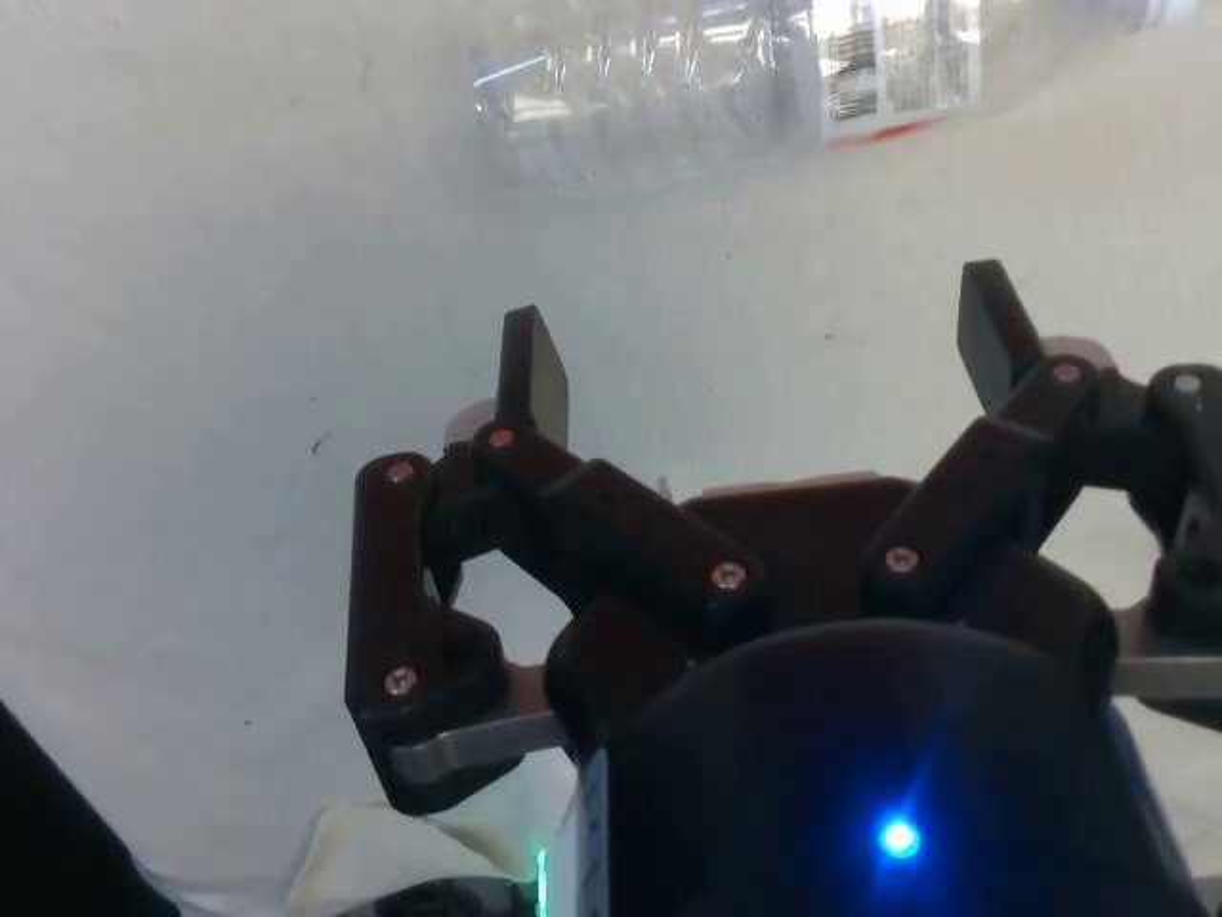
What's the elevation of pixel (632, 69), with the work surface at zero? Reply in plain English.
It's 5.5 cm up.
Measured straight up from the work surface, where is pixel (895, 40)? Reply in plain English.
It's 5.9 cm up.
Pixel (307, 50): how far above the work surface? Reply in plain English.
Its height is 0.0 cm.
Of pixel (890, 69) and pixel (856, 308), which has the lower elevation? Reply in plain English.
Pixel (856, 308) is lower.
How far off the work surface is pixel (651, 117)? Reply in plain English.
It's 5.3 cm up.
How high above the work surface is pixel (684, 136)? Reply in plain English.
It's 5.6 cm up.
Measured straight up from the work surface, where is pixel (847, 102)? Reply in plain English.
It's 6.2 cm up.
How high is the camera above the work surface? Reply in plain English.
The camera is at 39.8 cm.
